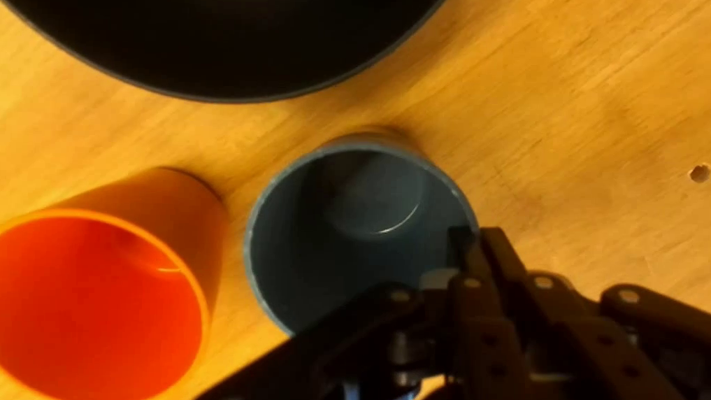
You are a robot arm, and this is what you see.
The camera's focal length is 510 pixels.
Find the distance between the orange cup at (89,312) and the camera. Report lengths in cm. Answer in a sentence.
From the look of it, the orange cup at (89,312) is 21.4 centimetres from the camera.

Which has more distance from the camera: the spot at (660,81) or the spot at (325,42)? Answer in a sentence.
Seen from the camera, of the spot at (325,42) and the spot at (660,81) the further one is the spot at (660,81).

When you look at this picture and think about how far things are from the camera, which would you say is nearer, the spot at (53,244) or the spot at (424,134)? Answer in a sentence.
Of the two, the spot at (53,244) and the spot at (424,134), the one nearest the camera is the spot at (53,244).

Tell me the distance between the camera and the spot at (207,59). Report lengths in cm. Answer in a sentence.
Along the camera's viewing axis, the spot at (207,59) is 18.2 centimetres out.

I need the actual distance from the spot at (207,59) to the orange cup at (89,312), not the on-screen one. Report lengths in cm. Answer in a sentence.
The Euclidean distance from the spot at (207,59) to the orange cup at (89,312) measures 11.4 centimetres.

Work out how far the spot at (634,56) is from the camera's viewpoint. Report lengths in cm. Answer in a sentence.
The estimated depth of the spot at (634,56) from the camera is 22.6 centimetres.

What's the z-distance of the spot at (368,107) from the camera (cm)? Answer in a sentence.
The spot at (368,107) is at a depth of 23.3 centimetres.

